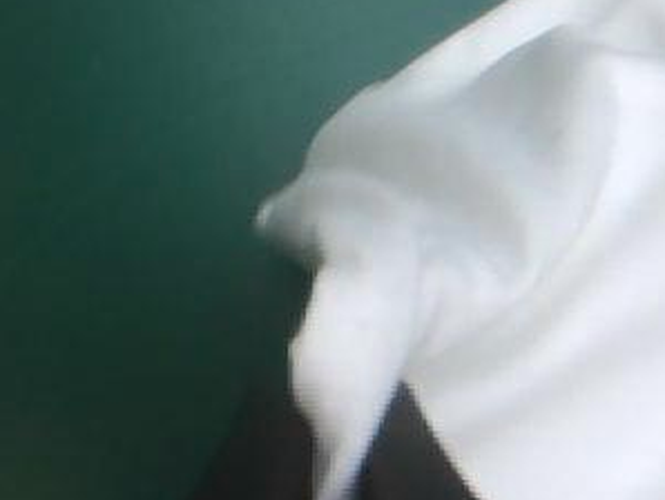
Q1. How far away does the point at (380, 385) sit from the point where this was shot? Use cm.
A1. ~11.3 cm

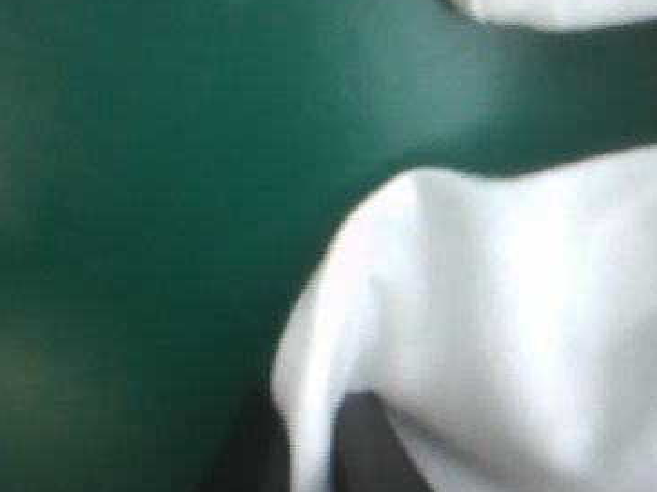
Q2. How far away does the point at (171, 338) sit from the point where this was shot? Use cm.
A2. ~11.6 cm

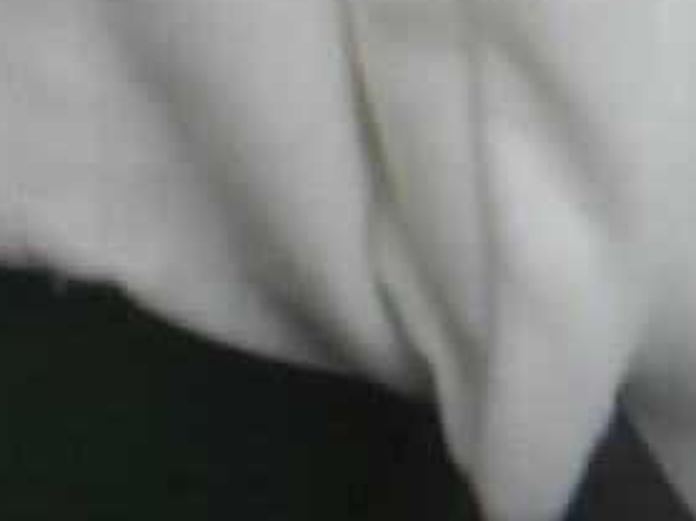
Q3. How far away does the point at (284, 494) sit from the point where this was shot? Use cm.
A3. ~12.0 cm

